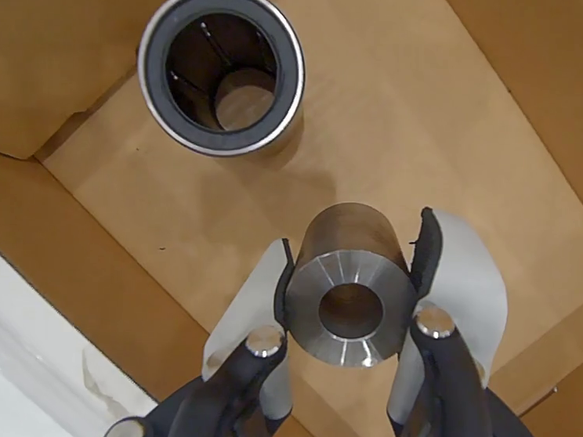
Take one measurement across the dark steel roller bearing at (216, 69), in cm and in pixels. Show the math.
Physical span ≈ 5.0 cm
Endpoints: (138, 69), (304, 69)
Span in pixels = 304 − 138 = 166 px
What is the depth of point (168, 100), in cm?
11.4
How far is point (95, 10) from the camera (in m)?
0.14
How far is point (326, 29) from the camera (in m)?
0.17
